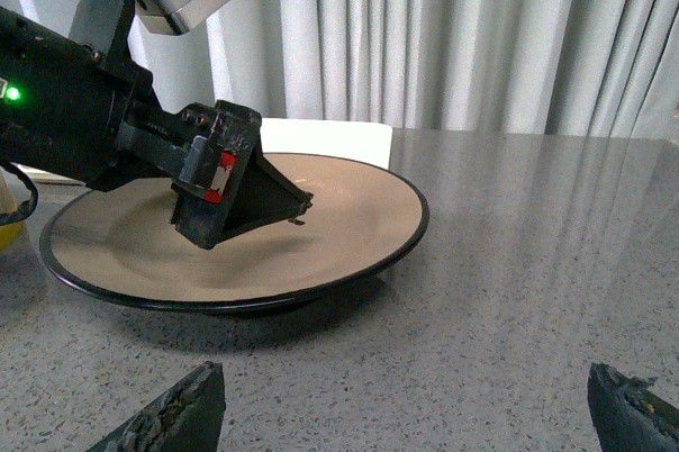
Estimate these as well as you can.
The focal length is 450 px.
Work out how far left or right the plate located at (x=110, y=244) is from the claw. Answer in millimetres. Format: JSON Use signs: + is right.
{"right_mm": -151}
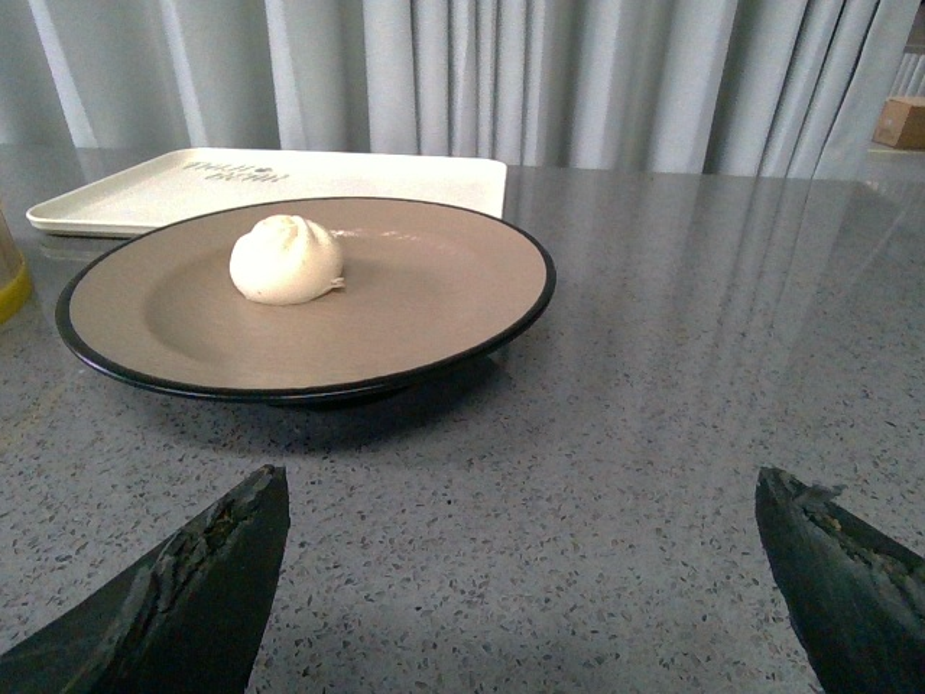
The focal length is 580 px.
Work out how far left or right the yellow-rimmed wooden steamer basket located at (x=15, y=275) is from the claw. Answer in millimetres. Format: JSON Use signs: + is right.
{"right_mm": -281}
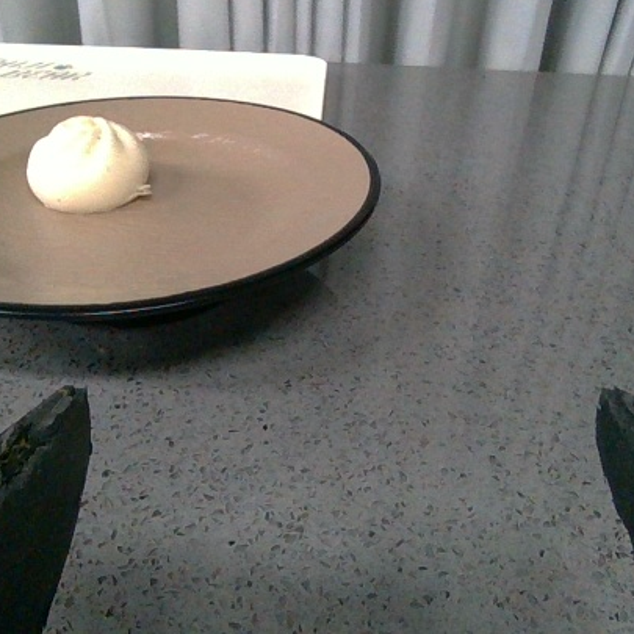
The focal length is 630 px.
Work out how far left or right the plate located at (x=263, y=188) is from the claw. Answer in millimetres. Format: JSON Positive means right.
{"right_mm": -17}
